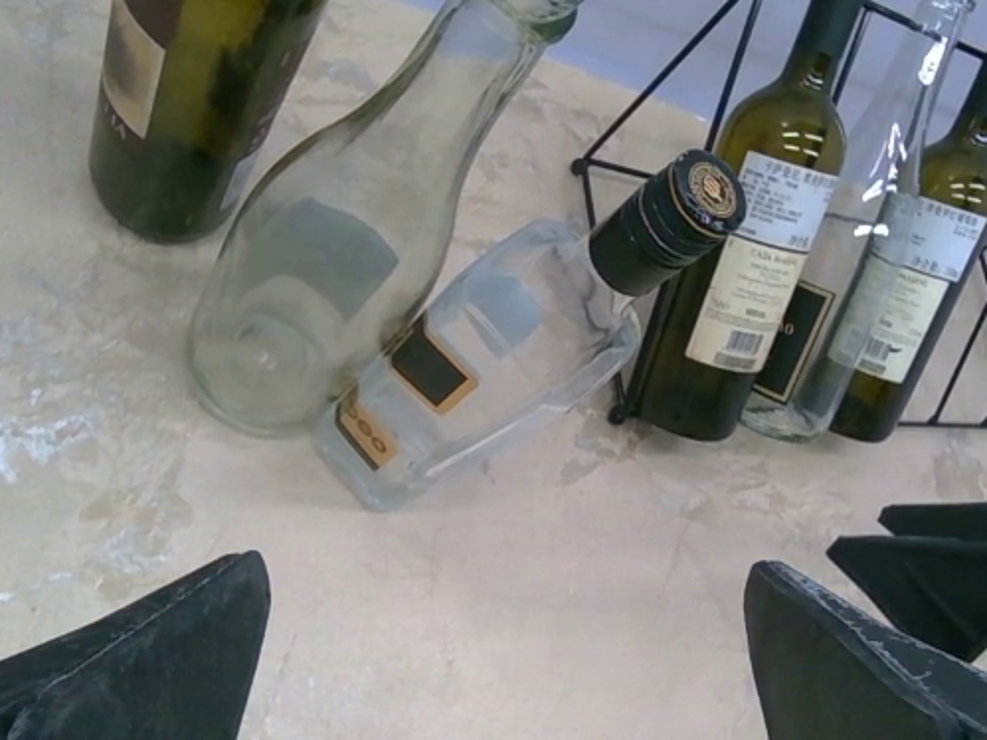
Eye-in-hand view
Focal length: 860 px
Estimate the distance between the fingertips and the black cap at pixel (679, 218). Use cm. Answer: ~14.9 centimeters.
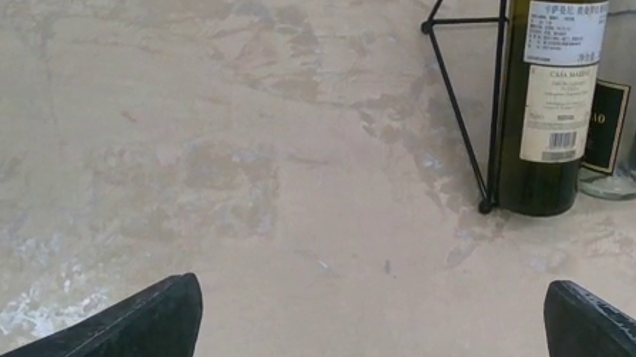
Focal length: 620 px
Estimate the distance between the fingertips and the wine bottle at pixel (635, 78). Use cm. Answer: ~42.1 centimeters.
